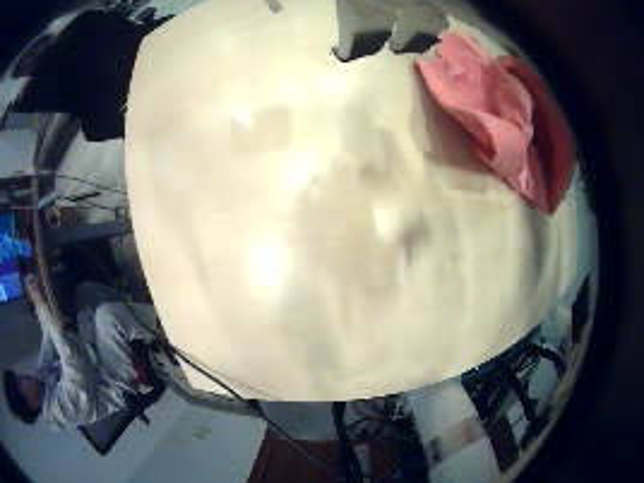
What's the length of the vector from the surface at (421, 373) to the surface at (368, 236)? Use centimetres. ~20.7 centimetres
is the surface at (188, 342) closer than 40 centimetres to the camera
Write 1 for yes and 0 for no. 1
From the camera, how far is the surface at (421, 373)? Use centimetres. ~19.8 centimetres
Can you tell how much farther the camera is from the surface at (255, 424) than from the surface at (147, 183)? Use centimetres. ~80.9 centimetres
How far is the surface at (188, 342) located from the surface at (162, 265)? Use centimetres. ~12.3 centimetres
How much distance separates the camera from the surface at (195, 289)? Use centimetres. ~17.9 centimetres
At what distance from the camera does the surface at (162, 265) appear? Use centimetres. ~17.4 centimetres
